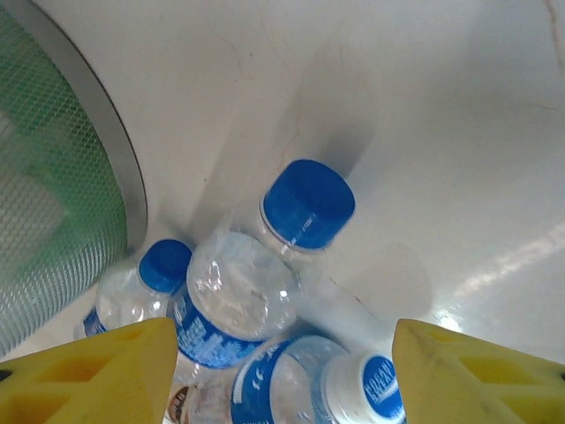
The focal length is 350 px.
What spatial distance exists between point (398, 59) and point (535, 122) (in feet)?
0.146

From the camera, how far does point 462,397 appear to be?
0.061 m

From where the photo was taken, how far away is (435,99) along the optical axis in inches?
4.39

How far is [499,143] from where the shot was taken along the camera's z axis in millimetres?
108

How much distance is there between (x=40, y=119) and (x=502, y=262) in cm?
21.5

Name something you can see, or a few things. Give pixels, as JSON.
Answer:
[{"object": "clear blue-capped bottle", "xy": [305, 208]}]

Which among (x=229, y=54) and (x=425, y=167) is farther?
(x=229, y=54)

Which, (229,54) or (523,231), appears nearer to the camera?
(523,231)

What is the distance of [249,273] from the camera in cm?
13.1

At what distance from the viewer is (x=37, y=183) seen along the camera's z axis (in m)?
0.168

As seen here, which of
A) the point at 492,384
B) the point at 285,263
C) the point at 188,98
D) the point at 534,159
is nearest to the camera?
the point at 492,384

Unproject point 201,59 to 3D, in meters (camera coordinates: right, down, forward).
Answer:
(-0.035, -0.068, 0.153)

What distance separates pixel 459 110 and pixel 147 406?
0.391 ft

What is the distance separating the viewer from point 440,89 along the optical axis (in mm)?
109

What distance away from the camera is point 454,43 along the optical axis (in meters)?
0.101

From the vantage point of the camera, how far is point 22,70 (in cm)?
17.0

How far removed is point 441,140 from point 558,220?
0.145 ft

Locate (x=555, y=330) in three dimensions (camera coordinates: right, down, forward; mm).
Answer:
(102, 44, 128)
